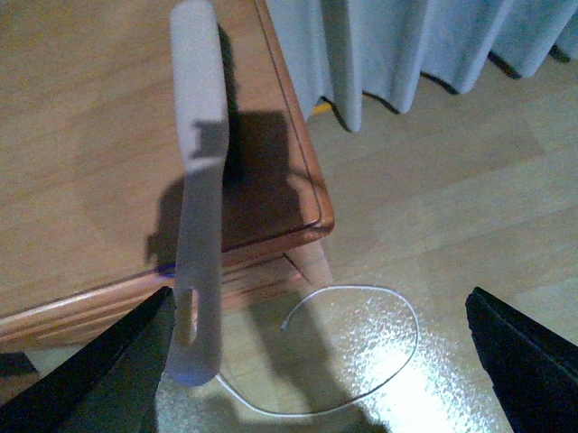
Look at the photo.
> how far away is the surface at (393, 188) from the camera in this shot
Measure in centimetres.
84.8
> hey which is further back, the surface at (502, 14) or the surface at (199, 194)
surface at (502, 14)
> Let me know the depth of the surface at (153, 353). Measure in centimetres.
8.8
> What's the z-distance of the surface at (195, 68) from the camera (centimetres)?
28.5
